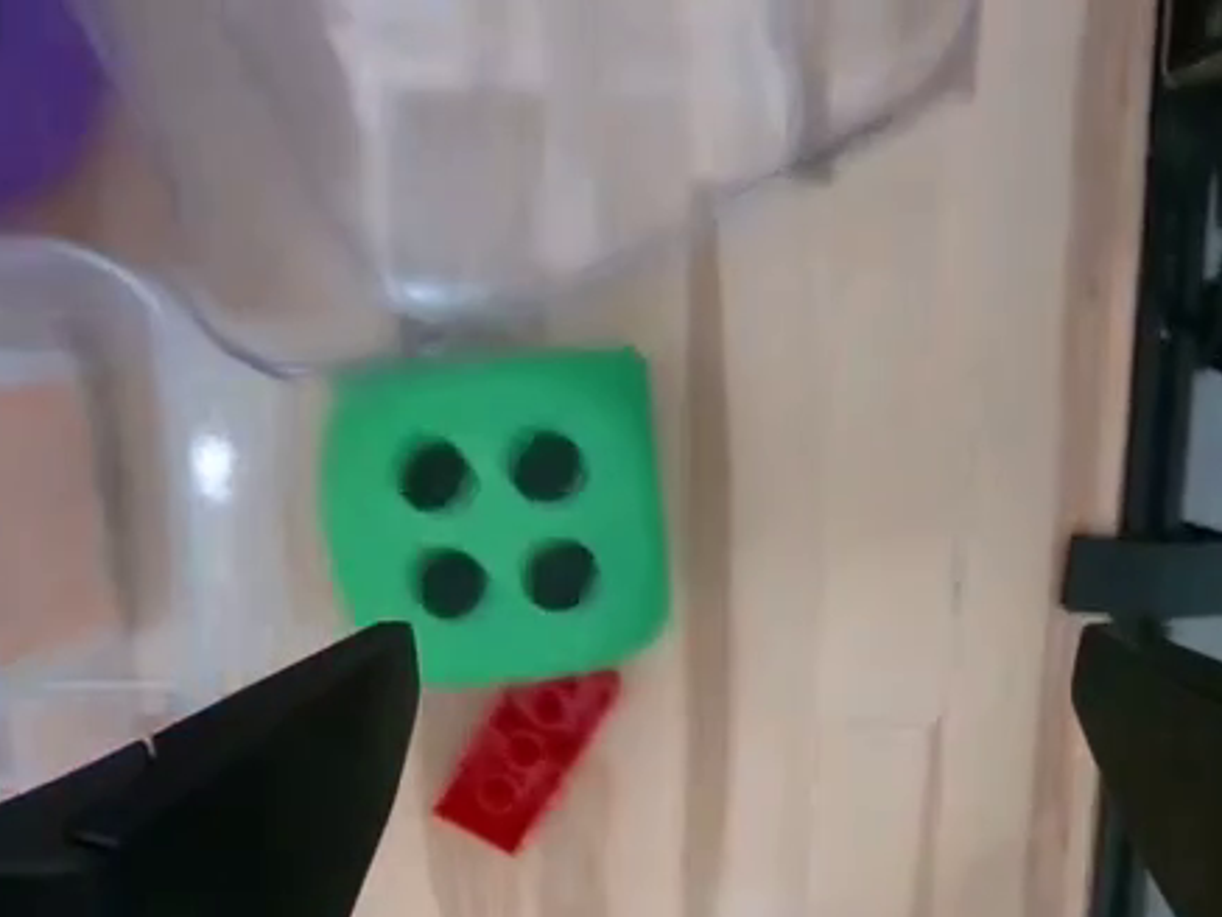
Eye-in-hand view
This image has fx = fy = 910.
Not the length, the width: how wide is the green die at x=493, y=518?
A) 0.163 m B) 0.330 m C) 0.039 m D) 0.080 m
D)
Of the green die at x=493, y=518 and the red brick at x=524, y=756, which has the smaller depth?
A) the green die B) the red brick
A)
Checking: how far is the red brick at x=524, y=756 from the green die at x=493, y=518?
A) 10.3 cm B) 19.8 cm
A)
